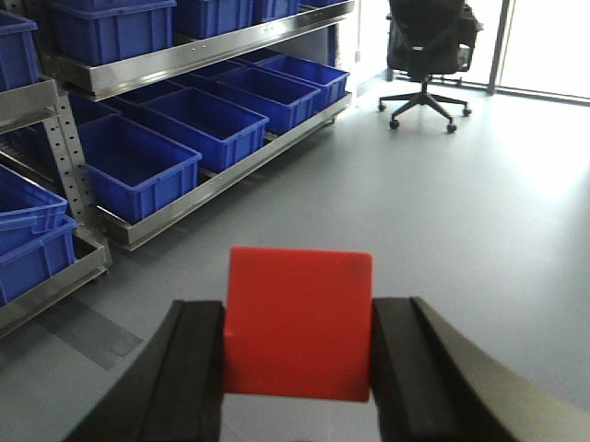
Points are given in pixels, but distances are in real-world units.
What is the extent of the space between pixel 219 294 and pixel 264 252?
1529 millimetres

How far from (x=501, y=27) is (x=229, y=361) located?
150.15 inches

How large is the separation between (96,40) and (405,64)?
2046 mm

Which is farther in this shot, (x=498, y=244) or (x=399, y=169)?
(x=399, y=169)

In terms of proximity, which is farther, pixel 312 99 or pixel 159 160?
pixel 312 99

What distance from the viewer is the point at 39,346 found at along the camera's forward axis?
1.412 m

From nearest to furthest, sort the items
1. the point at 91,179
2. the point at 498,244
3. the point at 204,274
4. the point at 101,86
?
the point at 101,86 < the point at 91,179 < the point at 204,274 < the point at 498,244

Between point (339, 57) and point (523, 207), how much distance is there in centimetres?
153.0

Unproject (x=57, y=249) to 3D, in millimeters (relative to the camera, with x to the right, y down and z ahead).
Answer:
(-685, 127, 1331)

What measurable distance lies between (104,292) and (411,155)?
1767 millimetres

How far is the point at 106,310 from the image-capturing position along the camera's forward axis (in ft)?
5.059

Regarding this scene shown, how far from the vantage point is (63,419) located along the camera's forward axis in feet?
3.913

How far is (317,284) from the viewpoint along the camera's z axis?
10.9cm

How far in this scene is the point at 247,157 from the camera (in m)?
2.064

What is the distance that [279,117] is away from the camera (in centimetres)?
226.4

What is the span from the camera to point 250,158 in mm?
2089

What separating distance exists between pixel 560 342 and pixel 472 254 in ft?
1.518

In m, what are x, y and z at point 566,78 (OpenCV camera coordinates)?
(1.965, -0.917, 3.315)

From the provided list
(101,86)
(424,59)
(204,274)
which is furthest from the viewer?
(424,59)

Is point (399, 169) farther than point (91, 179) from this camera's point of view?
Yes

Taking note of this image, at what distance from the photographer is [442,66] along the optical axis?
2.796 m

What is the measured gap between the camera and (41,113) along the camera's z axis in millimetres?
1250

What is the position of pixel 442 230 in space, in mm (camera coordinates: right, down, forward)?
(628, 107, 1928)
